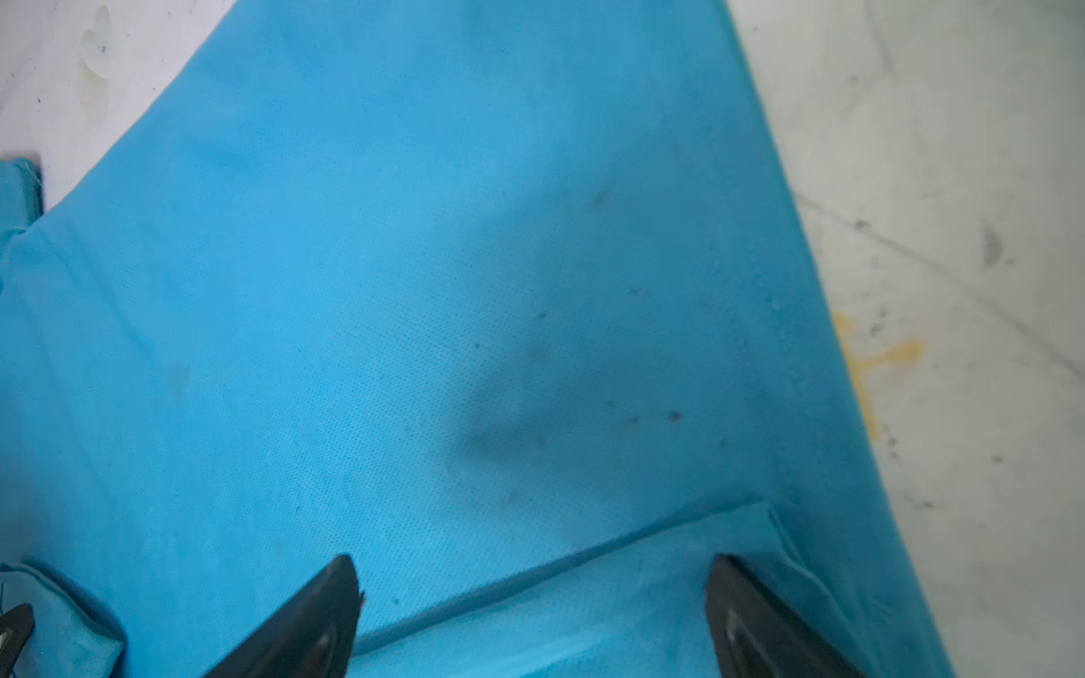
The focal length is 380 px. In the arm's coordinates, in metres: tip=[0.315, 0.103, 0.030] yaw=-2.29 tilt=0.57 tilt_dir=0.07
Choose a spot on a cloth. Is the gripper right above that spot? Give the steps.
Cloth: pixel (416, 314)
Going straight down, the gripper lands at: (557, 534)
Offset right in the picture ≈ -0.049 m
Offset up in the picture ≈ 0.061 m
Picture right, in the arm's axes = (cos(yaw), sin(yaw)) = (cos(-2.29), sin(-2.29)) = (-0.659, -0.752)
Picture up, in the arm's axes = (-sin(yaw), cos(yaw)) = (0.752, -0.659)
Move = offset right * picture right + offset up * picture up = -0.049 * (-0.659, -0.752) + 0.061 * (0.752, -0.659) = (0.078, -0.003) m
New position = tip + move = (0.315, 0.103) + (0.078, -0.003) = (0.393, 0.100) m
Length of the move = sqrt(0.078^2 + (-0.003)^2) = 0.078 m
Lined up (within 0.02 m)? 0.078 >= 0.02, so no
